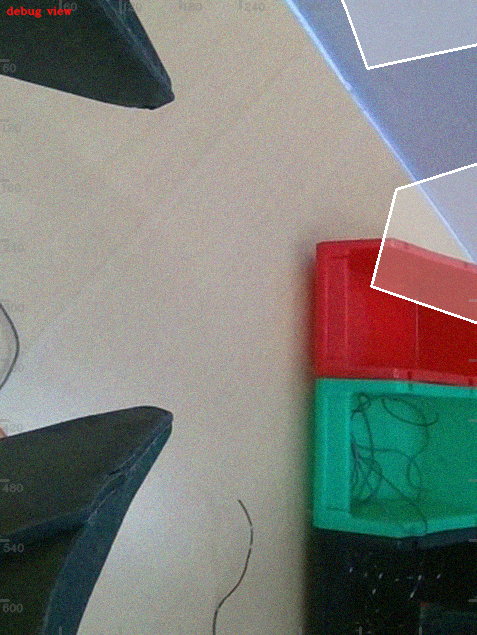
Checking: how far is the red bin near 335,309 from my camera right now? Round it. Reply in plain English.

Looking through the camera, the red bin near 335,309 is about 19 inches away.

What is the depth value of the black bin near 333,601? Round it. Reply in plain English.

From where the picture was taken, the black bin near 333,601 is about 18 inches away.

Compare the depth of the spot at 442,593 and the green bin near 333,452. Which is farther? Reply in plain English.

Checking the spot at 442,593 against the green bin near 333,452, the farther from the camera turns out to be the spot at 442,593.

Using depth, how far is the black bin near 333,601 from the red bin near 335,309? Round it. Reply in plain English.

The 3D distance between the black bin near 333,601 and the red bin near 335,309 comes to 9 inches.

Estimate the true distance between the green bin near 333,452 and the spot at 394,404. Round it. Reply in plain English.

A string stretched from the green bin near 333,452 to the spot at 394,404 would measure 5 inches.

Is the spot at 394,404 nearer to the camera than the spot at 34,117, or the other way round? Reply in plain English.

Looking at the spot at 34,117 and the spot at 394,404, the camera sits closer to the spot at 34,117.

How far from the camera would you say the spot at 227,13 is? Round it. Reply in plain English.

The spot at 227,13 is at a depth of 19 inches.

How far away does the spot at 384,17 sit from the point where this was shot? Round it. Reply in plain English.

The camera sees the spot at 384,17 at a depth of 20 inches.

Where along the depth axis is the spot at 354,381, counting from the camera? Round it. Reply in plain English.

From where the picture was taken, the spot at 354,381 is about 18 inches away.

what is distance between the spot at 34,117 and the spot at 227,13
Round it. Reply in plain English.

As the crow flies, the spot at 34,117 to the spot at 227,13 is 9 inches.

